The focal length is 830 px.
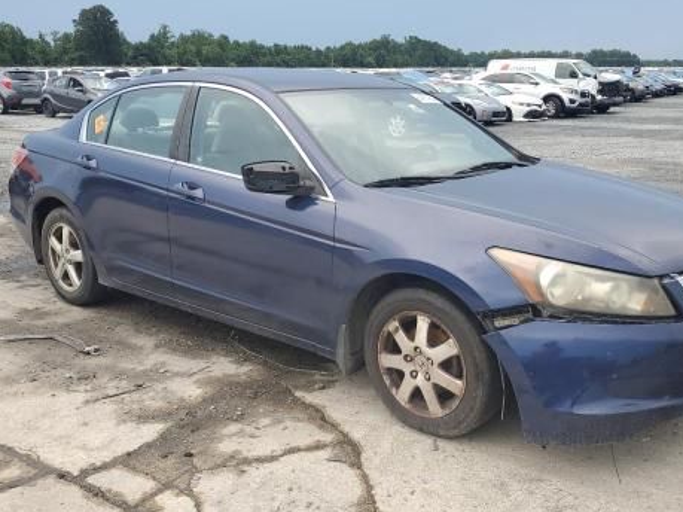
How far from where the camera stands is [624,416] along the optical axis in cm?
314

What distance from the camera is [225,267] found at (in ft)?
14.4

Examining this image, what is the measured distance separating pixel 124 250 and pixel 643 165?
10426 mm

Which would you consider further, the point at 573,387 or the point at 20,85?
the point at 20,85

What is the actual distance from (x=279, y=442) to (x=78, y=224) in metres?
2.43

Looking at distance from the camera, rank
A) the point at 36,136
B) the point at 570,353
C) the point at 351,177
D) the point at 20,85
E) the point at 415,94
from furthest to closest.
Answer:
1. the point at 20,85
2. the point at 36,136
3. the point at 415,94
4. the point at 351,177
5. the point at 570,353

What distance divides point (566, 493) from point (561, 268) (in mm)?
889

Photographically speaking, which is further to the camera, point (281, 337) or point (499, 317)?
point (281, 337)

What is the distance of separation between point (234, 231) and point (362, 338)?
91 centimetres

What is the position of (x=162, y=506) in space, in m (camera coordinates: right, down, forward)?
(-0.68, 0.95, 3.20)

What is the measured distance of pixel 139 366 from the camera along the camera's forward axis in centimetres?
464

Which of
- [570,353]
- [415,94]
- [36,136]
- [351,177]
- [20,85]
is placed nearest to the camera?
[570,353]

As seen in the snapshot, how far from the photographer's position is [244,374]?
4.49 m

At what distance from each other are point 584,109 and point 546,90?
170cm

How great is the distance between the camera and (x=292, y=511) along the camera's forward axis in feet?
10.3

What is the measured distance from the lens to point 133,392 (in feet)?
14.1

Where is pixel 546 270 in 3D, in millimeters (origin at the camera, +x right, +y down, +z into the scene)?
(817, 56, 3253)

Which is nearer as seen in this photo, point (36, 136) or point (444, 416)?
point (444, 416)

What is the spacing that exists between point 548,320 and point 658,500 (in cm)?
82

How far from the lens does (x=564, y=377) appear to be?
3152mm

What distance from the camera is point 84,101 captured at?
27.0 meters

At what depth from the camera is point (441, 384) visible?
3558 millimetres

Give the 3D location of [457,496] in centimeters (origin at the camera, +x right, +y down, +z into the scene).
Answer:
(45, 94, 321)
